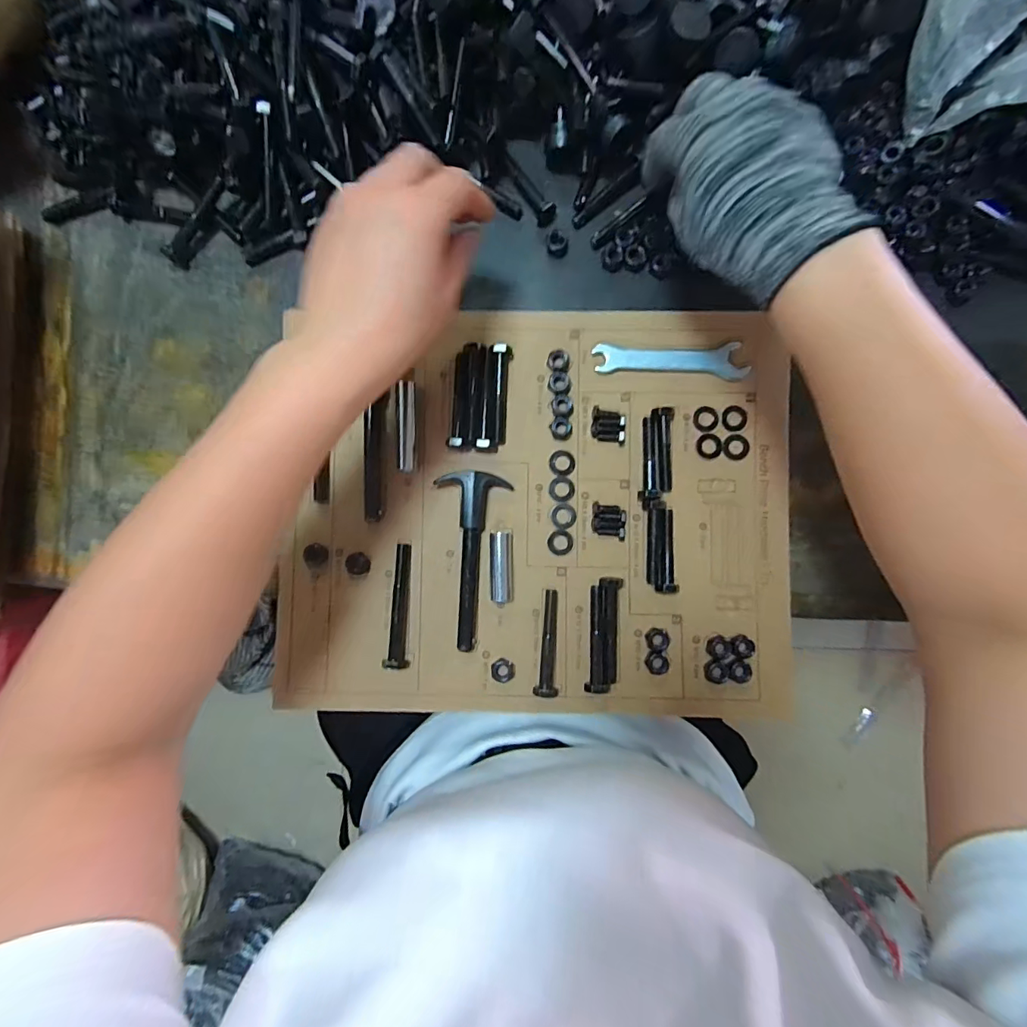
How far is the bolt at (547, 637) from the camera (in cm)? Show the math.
Edge pixels: (546, 589), (545, 698)
Physical size across the line of sight ≈ 7.9 cm
Size in the image = √((546 - 545)² + (698 - 589)²) = 109 px
Focal length ≈ 490 px
Depth = focal length × physical size / size in the image = 490 × 7.9 / 109 = 35.5 cm
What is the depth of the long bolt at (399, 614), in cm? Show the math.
Edge pixels: (399, 543), (395, 669)
Physical size across the line of sight ≈ 9.3 cm
Size in the image = √((399 - 395)² + (669 - 543)²) = 126 px
Depth = focal length × physical size / size in the image = 490 × 9.3 / 126 = 36.2 cm
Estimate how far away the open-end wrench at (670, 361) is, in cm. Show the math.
Edge pixels: (594, 367), (749, 367)
Physical size across the line of sight ≈ 11.6 cm
Size in the image = 749 - 594 = 155 px
Depth = focal length × physical size / size in the image = 490 × 11.6 / 155 = 36.7 cm
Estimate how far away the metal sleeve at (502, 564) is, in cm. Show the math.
Edge pixels: (501, 531), (501, 606)
Physical size across the line of sight ≈ 5.6 cm
Size in the image = 606 - 531 = 75 px
Depth = focal length × physical size / size in the image = 490 × 5.6 / 75 = 36.6 cm
